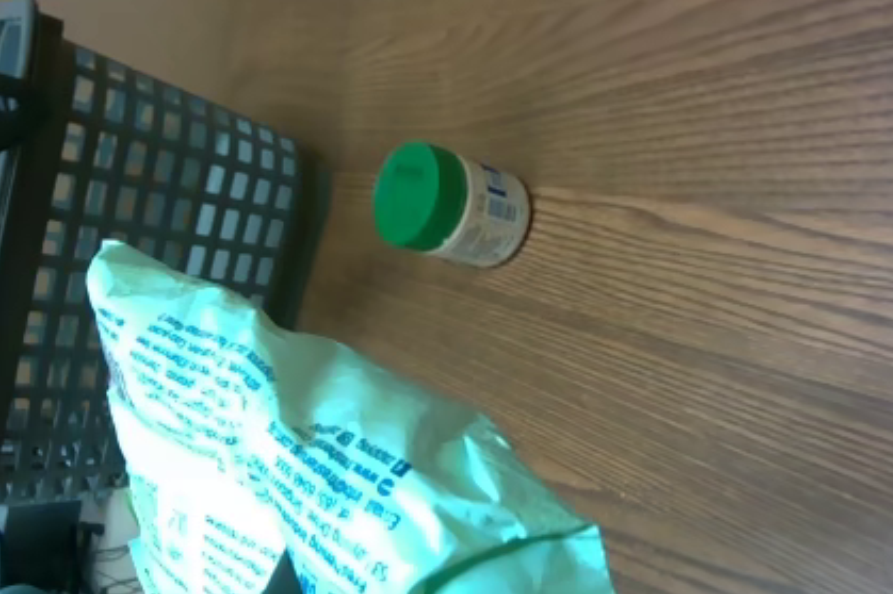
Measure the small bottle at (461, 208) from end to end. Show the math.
Real size ≈ 10.1 cm
Edges: (375, 185), (528, 226)
Size in the image = sqrt((528 - 375)^2 + (226 - 185)^2) = 158 px
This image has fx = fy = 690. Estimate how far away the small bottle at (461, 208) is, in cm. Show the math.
Depth = focal length * real size / size in the image = 690 * 10.1 / 158 = 44.1 cm
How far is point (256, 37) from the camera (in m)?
0.854
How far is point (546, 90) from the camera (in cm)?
46.1
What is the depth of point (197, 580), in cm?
10.6
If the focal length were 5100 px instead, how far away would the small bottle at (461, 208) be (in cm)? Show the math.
Depth = focal length * real size / size in the image = 5100 * 10.1 / 158 = 326.0 cm
